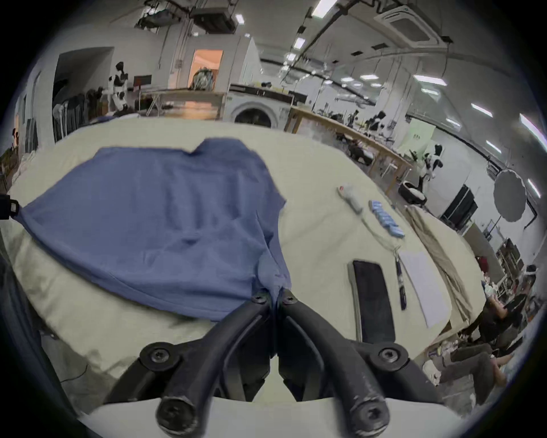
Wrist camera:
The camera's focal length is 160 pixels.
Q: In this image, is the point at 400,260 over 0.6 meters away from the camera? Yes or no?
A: No.
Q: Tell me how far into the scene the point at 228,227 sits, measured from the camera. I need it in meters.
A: ~0.246 meters.
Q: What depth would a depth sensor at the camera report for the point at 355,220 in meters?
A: ~0.389 meters.
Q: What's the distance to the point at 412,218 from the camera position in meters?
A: ~1.096 meters.
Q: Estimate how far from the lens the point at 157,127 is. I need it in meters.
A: ~0.602 meters.
